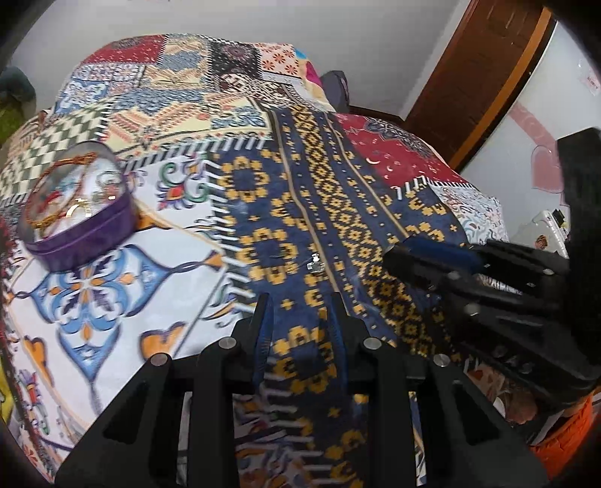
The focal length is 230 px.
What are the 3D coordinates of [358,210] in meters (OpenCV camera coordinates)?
(0.049, -0.027, 0.195)

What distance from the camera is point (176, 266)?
12.4 centimetres

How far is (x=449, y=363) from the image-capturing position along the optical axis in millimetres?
61

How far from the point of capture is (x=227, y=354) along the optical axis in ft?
0.231

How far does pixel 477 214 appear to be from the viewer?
17.3cm

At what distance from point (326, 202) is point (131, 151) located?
0.601 feet

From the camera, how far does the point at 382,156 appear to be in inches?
8.67

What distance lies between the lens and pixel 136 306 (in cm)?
10.2

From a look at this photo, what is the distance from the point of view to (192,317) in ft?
0.370

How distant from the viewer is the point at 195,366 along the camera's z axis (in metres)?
0.068

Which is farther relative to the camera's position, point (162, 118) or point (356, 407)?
point (162, 118)

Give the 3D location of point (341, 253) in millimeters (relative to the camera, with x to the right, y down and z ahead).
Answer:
(30, 8, 174)

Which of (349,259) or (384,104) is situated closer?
(349,259)

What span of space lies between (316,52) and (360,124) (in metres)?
1.413

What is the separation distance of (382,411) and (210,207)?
163mm

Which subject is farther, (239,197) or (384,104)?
(384,104)

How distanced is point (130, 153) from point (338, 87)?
4.810 feet

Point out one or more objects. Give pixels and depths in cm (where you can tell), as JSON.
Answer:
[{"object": "small silvery earring", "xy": [314, 265], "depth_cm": 16.1}, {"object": "purple jewelry box", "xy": [80, 229]}, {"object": "patchwork bedspread", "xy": [112, 293], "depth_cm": 9.9}]
